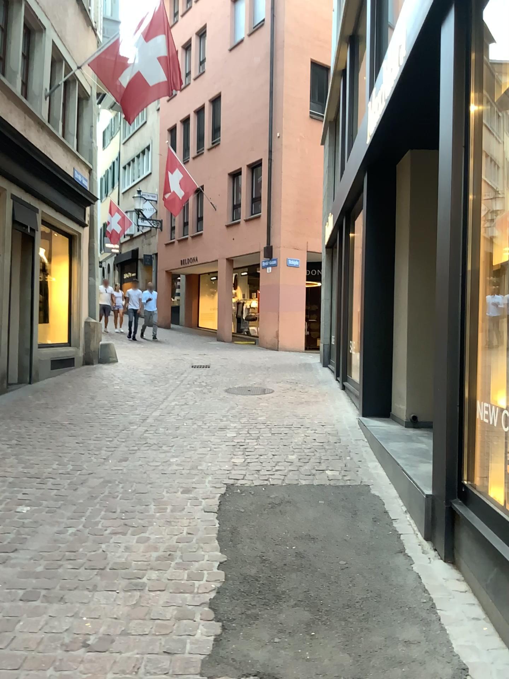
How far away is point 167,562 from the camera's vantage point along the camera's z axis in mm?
2742

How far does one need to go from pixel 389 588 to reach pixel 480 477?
69cm

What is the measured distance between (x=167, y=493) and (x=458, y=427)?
1.93m

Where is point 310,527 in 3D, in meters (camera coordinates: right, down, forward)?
(0.32, 1.10, 3.17)

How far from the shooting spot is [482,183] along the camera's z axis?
2.80 m

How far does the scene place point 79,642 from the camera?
2119 mm

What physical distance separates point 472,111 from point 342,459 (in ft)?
9.05

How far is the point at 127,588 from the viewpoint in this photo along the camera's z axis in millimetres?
2494

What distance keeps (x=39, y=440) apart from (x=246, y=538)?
8.75 ft

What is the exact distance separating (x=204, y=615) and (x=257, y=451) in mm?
2482

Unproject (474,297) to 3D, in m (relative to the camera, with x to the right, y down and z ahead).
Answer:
(1.09, -0.17, 2.77)

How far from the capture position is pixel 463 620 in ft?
7.35

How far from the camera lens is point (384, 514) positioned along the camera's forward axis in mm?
3359

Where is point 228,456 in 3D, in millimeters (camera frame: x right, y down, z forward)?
(-208, 1012, 4602)

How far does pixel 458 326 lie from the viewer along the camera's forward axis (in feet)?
9.20

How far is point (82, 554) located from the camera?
2826mm

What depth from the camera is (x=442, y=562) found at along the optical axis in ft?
8.89
